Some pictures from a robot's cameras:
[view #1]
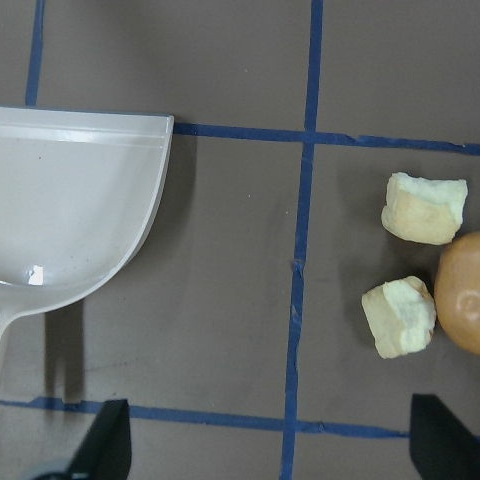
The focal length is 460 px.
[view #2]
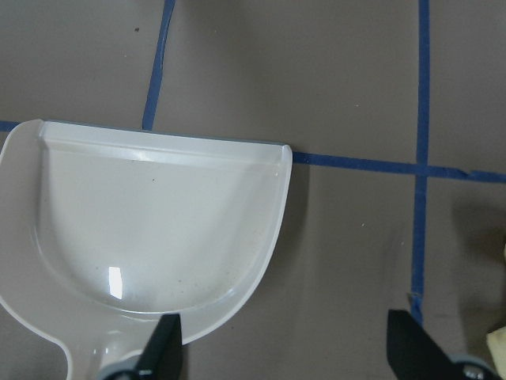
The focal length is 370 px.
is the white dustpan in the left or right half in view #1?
Left
